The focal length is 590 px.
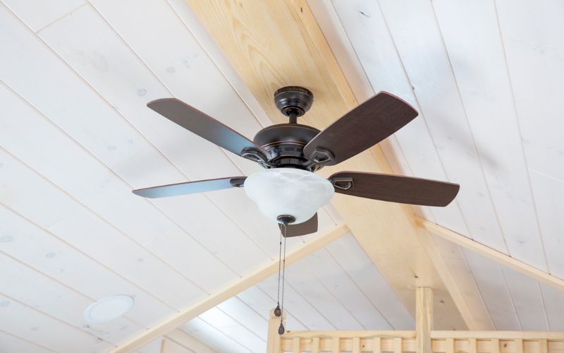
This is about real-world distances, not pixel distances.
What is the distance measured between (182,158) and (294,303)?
198 cm

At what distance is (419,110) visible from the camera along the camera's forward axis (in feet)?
6.59

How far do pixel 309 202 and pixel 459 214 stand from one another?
1.07m

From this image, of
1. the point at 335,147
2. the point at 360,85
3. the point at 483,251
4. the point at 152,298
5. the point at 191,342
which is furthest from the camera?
the point at 191,342

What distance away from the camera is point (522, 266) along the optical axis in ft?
9.02

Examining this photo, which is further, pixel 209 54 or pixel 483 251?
pixel 483 251

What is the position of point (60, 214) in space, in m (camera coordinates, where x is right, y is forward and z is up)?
(-0.96, 2.55, -0.17)

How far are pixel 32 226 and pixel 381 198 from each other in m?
1.52

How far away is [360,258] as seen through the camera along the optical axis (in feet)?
11.9

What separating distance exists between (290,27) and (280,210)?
1.88 feet

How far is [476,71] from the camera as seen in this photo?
5.44 feet

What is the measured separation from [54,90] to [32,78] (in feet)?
0.29

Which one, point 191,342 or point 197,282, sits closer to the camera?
point 197,282

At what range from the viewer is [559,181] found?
189cm

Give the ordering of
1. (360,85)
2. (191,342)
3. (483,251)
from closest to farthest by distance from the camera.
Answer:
(360,85), (483,251), (191,342)

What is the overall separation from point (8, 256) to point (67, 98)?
913 millimetres

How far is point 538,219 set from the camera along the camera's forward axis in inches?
87.3

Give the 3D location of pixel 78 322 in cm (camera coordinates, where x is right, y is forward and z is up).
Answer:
(-114, 329, -82)

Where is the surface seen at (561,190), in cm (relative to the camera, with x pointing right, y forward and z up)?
(92, 194, -5)

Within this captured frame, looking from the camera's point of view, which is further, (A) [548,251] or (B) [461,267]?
(B) [461,267]

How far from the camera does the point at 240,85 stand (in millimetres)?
2314

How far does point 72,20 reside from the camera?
1.93m

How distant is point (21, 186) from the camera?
2.35m
